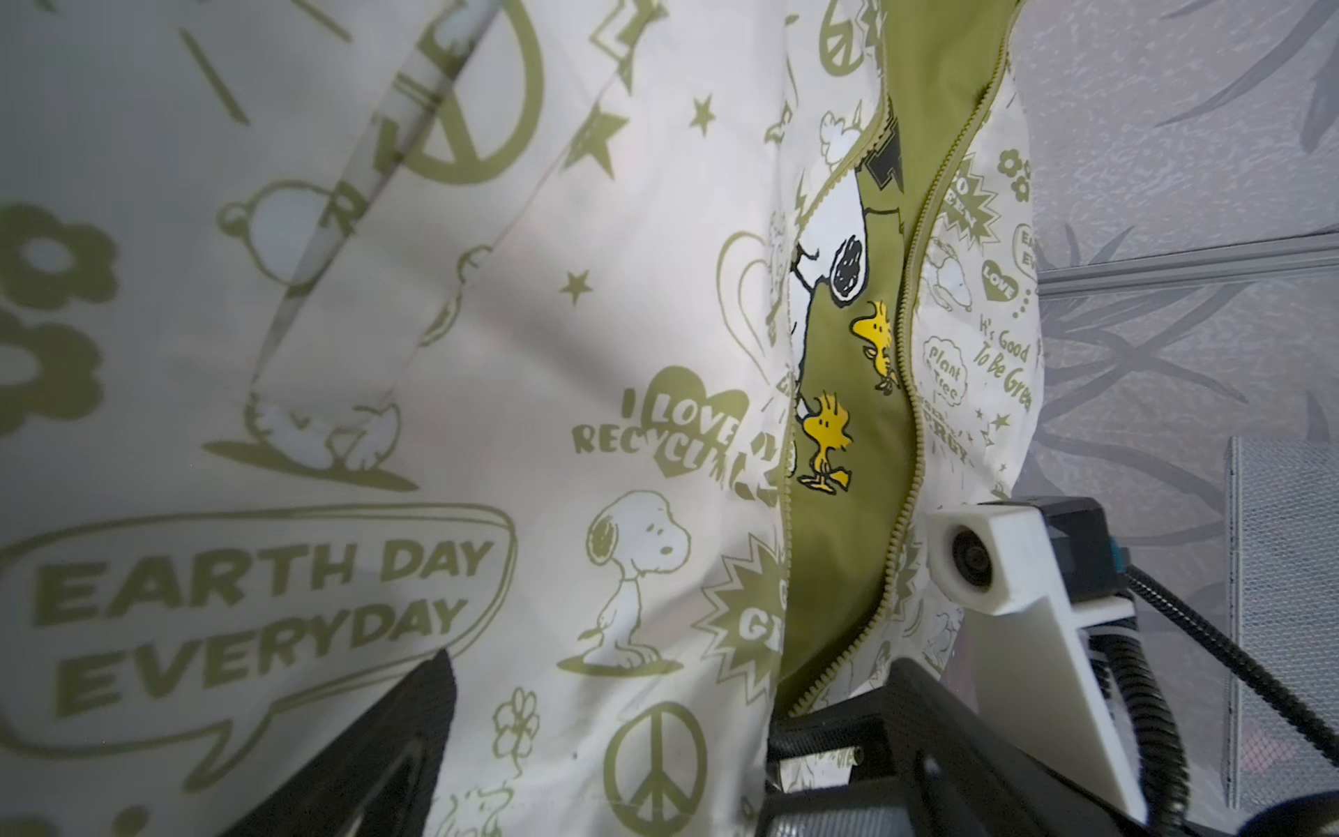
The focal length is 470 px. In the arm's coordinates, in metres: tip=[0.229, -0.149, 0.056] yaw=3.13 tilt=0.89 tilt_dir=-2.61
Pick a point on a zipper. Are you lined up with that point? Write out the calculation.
Zipper: pixel (950, 164)
Where the gripper would land if lowered vertically: (544, 618)
Offset right in the picture ≈ 0.293 m
Offset up in the picture ≈ 0.196 m
Picture right, in the arm's axes = (cos(yaw), sin(yaw)) = (cos(3.13), sin(3.13)) = (-1.000, 0.012)
Picture up, in the arm's axes = (-sin(yaw), cos(yaw)) = (-0.012, -1.000)
Move = offset right × picture right + offset up × picture up = 0.293 × (-1.000, 0.012) + 0.196 × (-0.012, -1.000) = (-0.295, -0.192) m
Goal = tip + move = (0.229, -0.149) + (-0.295, -0.192) = (-0.066, -0.341) m
Distance to move = √((-0.295)² + (-0.192)²) = 0.352 m
Lined up (within 0.02 m)? 0.352 ≥ 0.02, so no
